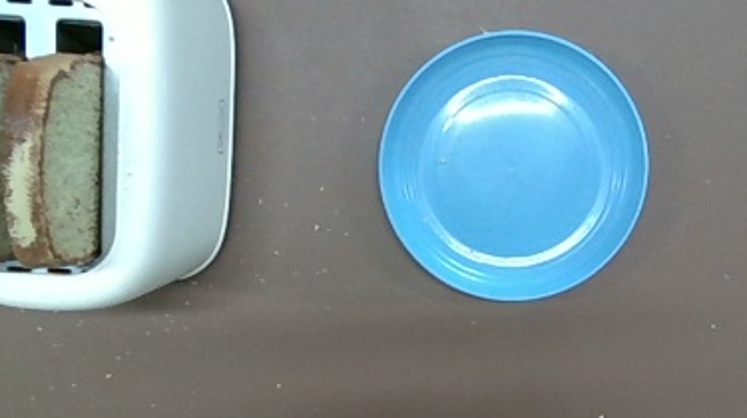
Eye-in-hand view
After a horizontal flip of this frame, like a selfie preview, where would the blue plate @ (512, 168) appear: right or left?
left
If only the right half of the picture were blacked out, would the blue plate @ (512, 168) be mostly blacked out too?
yes
